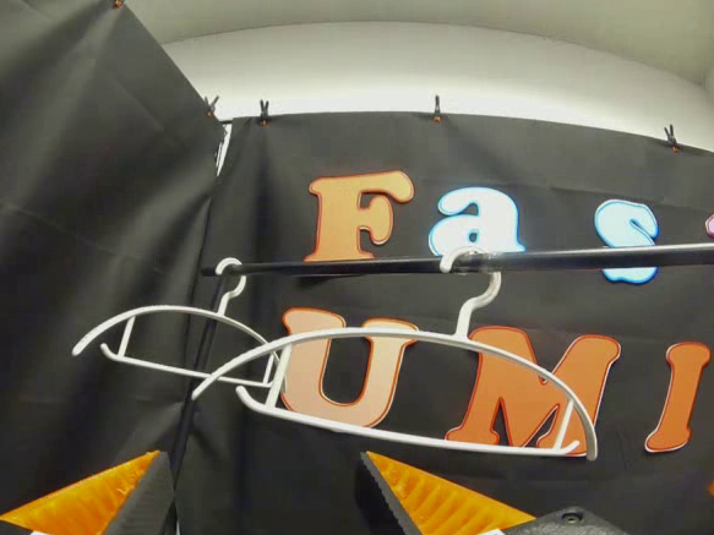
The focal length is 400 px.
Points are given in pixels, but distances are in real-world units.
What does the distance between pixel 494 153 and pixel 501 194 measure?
10.4cm

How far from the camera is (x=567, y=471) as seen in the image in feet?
1.534

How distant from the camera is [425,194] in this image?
2.251ft

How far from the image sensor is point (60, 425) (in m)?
0.345

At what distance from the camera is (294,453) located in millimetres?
548

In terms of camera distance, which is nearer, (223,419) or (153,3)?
(223,419)

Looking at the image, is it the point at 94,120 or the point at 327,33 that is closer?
the point at 94,120

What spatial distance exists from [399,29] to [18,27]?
1.770 m

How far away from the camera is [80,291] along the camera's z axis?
402 mm

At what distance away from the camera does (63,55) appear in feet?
1.065

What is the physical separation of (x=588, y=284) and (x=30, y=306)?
2.541 feet

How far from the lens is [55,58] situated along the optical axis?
1.034 ft

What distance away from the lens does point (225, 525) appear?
0.511 metres

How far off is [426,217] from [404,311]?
193 mm

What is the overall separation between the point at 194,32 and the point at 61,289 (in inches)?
83.55

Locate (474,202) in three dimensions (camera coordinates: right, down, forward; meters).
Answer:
(0.210, -0.126, 0.661)

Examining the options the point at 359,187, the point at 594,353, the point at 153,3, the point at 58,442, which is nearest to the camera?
the point at 58,442

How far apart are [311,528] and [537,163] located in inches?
31.99

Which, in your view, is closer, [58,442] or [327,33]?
[58,442]

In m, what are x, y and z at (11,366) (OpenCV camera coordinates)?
(-0.366, 0.128, 0.290)

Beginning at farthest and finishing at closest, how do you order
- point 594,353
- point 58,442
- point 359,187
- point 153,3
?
point 153,3
point 359,187
point 594,353
point 58,442

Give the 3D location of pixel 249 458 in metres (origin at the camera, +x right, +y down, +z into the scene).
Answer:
(-0.158, 0.355, 0.551)

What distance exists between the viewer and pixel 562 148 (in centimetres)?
66.9
